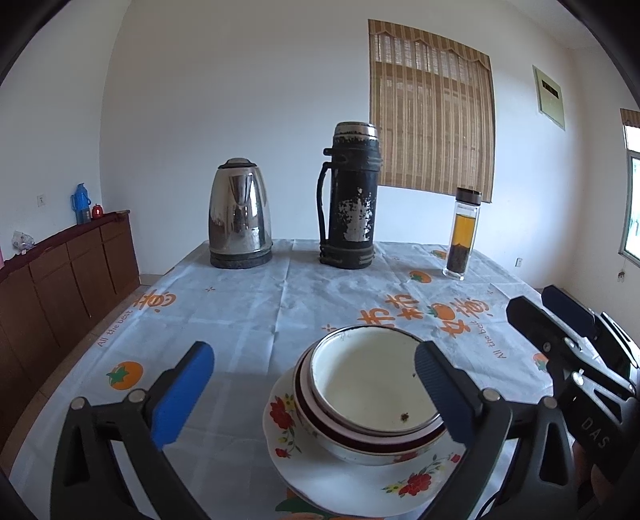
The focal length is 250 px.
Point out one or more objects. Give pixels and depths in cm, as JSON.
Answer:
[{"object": "table", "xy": [248, 304], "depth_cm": 40.3}]

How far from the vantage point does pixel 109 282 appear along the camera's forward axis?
5.234 ft

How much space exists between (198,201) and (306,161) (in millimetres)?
916

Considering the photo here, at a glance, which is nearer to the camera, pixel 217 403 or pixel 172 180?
pixel 217 403

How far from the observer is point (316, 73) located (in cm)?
134.1

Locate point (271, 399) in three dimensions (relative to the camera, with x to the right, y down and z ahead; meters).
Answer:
(-0.035, 0.105, 0.183)

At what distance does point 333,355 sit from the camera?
0.18 meters

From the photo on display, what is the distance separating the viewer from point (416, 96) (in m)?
1.41

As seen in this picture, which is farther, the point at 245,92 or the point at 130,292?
the point at 130,292

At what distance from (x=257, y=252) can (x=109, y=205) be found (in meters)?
2.35

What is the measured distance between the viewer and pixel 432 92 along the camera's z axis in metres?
1.38

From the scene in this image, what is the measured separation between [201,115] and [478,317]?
2.08 meters

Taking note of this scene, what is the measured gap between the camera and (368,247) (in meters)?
0.55

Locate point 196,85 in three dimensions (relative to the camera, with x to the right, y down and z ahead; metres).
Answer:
(-0.927, -1.503, 1.353)

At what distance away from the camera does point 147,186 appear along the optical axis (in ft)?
5.59

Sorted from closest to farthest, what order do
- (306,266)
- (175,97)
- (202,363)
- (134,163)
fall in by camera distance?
(202,363) → (306,266) → (175,97) → (134,163)

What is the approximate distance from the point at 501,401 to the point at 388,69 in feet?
7.00

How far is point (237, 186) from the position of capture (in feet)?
1.57
